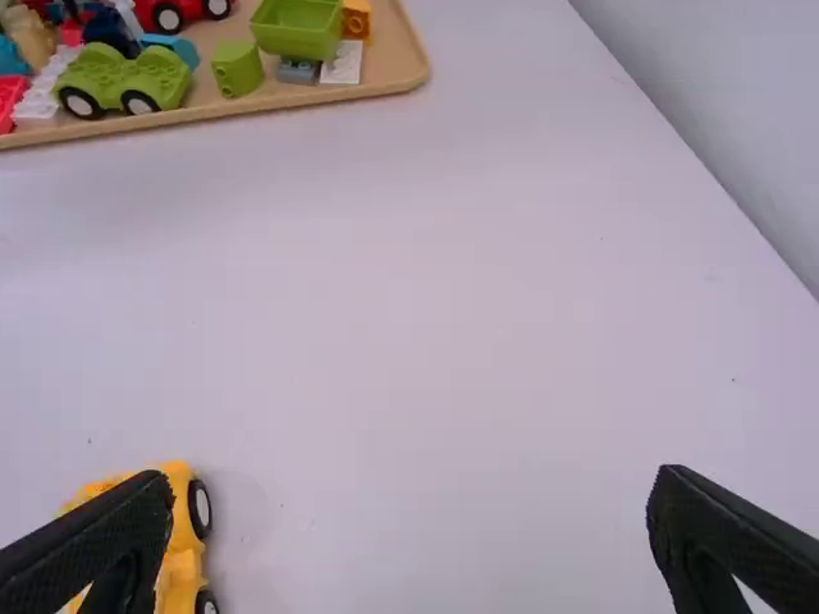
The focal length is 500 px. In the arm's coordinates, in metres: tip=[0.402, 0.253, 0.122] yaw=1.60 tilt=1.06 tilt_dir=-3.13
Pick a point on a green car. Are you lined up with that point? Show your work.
Green car: at (100, 82)
Where the gripper would land, going straight down: (403, 591)
Error right in the image: about -0.233 m
Error up in the image: about 0.335 m
Image right, in the arm's axes = (cos(yaw), sin(yaw)) = (cos(1.60), sin(1.60)) = (-0.029, 1.000)
Image up, in the arm's axes = (-sin(yaw), cos(yaw)) = (-1.000, -0.029)
Move = error right * image right + error up * image up = -0.233 * (-0.029, 1.000) + 0.335 * (-1.000, -0.029) = (-0.328, -0.243) m
Target = tip + move = (0.402, 0.253) + (-0.328, -0.243) = (0.074, 0.010) m
Length of the move = sqrt((-0.328)^2 + (-0.243)^2) = 0.408 m
Lined up (within 0.02 m)? 0.408 >= 0.02, so no
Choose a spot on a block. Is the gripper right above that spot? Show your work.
Block: at (342, 70)
Where the gripper would land, going straight down: (403, 591)
Error right in the image: about -0.055 m
Error up in the image: about 0.384 m
Image right, in the arm's axes = (cos(yaw), sin(yaw)) = (cos(1.60), sin(1.60)) = (-0.029, 1.000)
Image up, in the arm's axes = (-sin(yaw), cos(yaw)) = (-1.000, -0.029)
Move = error right * image right + error up * image up = -0.055 * (-0.029, 1.000) + 0.384 * (-1.000, -0.029) = (-0.382, -0.066) m
Target = tip + move = (0.402, 0.253) + (-0.382, -0.066) = (0.020, 0.187) m
Length of the move = sqrt((-0.382)^2 + (-0.066)^2) = 0.388 m
Lined up (within 0.02 m)? 0.388 >= 0.02, so no
